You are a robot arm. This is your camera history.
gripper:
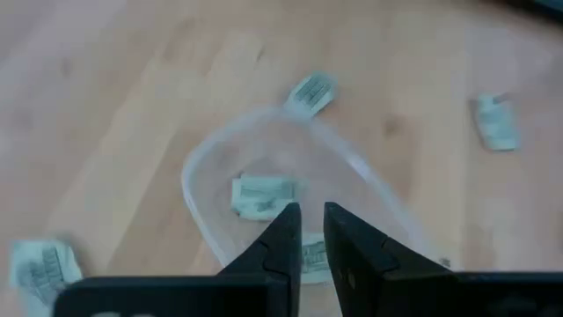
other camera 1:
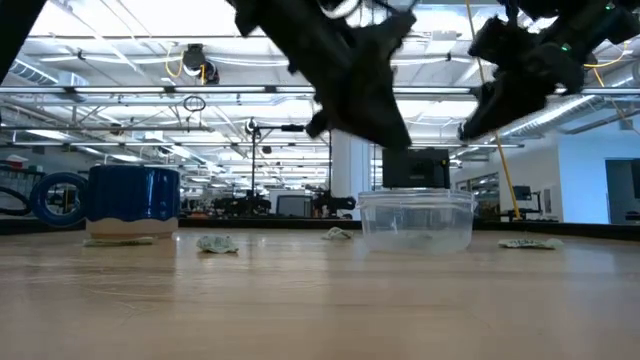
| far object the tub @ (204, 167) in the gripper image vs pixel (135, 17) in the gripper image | pixel (135, 17) in the gripper image |
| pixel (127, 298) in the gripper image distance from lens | 1.4 in |
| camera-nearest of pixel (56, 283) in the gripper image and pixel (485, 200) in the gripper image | pixel (56, 283) in the gripper image |
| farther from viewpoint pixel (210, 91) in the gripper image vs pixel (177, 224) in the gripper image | pixel (210, 91) in the gripper image |
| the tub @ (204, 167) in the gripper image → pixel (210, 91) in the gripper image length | 2.5 in |
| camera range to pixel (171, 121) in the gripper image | 8.1 in |
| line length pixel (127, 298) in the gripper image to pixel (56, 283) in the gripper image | 6.8 in |
